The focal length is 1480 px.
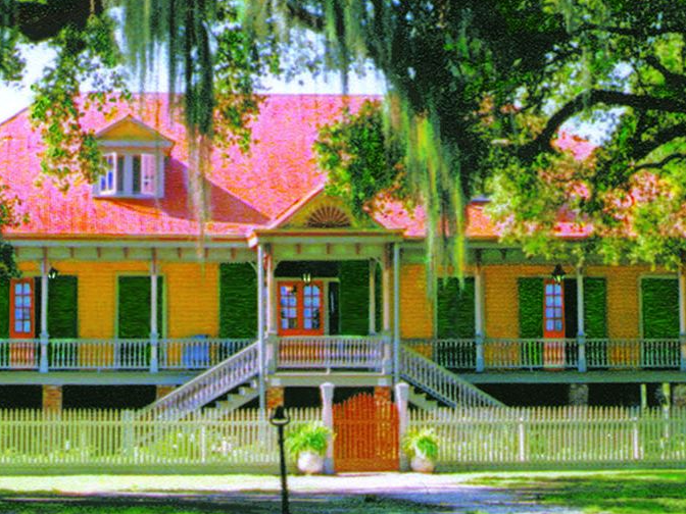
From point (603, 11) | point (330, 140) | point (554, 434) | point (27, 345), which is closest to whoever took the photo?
point (603, 11)

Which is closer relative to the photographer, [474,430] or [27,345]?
[474,430]

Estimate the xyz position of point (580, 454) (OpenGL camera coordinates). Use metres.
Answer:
(3.81, -3.17, -24.04)

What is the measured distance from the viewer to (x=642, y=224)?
26.7m

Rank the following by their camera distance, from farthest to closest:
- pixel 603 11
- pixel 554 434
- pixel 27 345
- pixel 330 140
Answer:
pixel 27 345
pixel 554 434
pixel 330 140
pixel 603 11

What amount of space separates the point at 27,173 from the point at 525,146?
45.3 ft

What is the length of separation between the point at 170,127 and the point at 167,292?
705 inches

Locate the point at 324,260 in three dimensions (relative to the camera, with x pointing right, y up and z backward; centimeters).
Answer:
(-39, -7, -3048)

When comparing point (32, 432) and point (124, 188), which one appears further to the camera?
point (124, 188)

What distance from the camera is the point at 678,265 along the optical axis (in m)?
28.3

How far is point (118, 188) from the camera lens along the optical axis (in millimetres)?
30296

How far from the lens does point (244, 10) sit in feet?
37.7

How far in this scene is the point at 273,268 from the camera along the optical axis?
92.5 ft

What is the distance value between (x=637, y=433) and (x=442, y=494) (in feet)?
20.8

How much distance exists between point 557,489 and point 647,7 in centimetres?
645

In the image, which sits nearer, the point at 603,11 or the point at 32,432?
the point at 603,11

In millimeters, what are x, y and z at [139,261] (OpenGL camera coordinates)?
(-4219, -96, -30648)

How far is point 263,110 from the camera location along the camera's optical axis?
34380 mm

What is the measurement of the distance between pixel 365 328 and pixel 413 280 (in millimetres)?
1454

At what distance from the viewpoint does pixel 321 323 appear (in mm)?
31273

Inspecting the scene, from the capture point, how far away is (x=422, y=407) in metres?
26.7

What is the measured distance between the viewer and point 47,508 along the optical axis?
16.3 meters

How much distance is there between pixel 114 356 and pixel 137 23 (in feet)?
57.2
